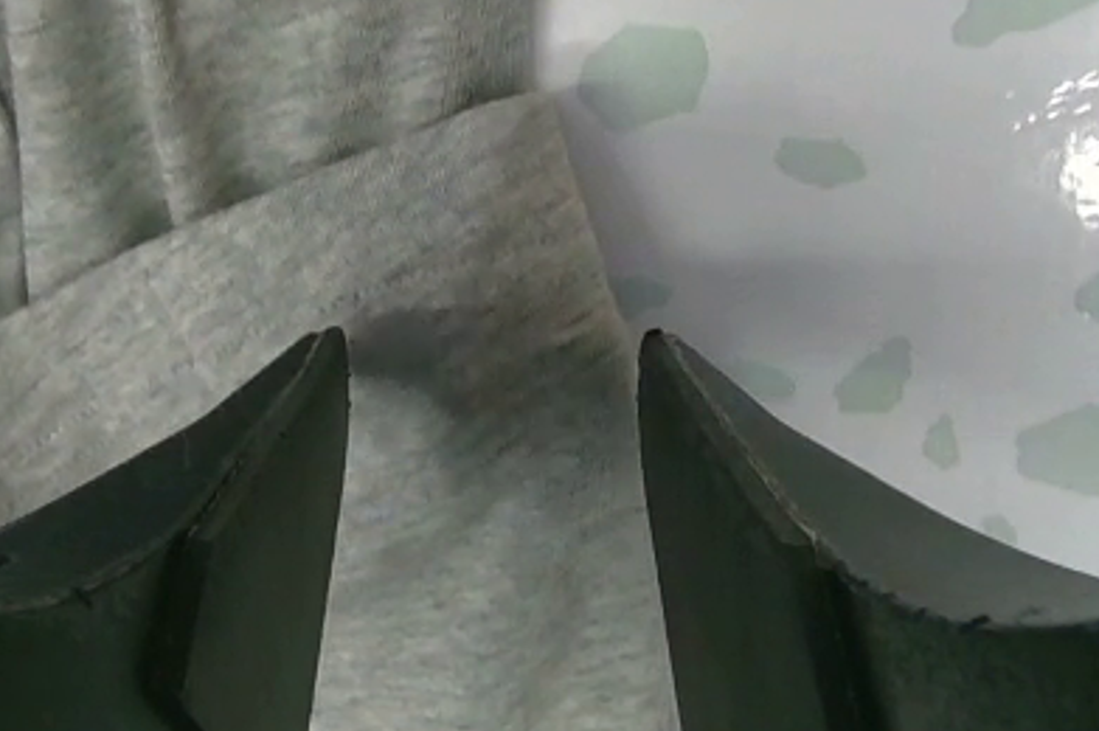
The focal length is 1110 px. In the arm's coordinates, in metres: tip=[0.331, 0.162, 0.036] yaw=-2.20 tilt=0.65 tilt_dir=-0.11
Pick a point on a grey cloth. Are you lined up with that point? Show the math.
Grey cloth: at (57, 7)
Going straight down, the gripper lands at: (514, 334)
Offset right in the picture ≈ -0.065 m
Offset up in the picture ≈ 0.045 m
Picture right, in the arm's axes = (cos(yaw), sin(yaw)) = (cos(-2.20), sin(-2.20)) = (-0.589, -0.808)
Picture up, in the arm's axes = (-sin(yaw), cos(yaw)) = (0.808, -0.589)
Move = offset right × picture right + offset up × picture up = -0.065 × (-0.589, -0.808) + 0.045 × (0.808, -0.589) = (0.075, 0.026) m
Target = tip + move = (0.331, 0.162) + (0.075, 0.026) = (0.406, 0.188) m
Distance to move = √(0.075² + 0.026²) = 0.079 m
Lined up (within 0.02 m)? 0.079 ≥ 0.02, so no
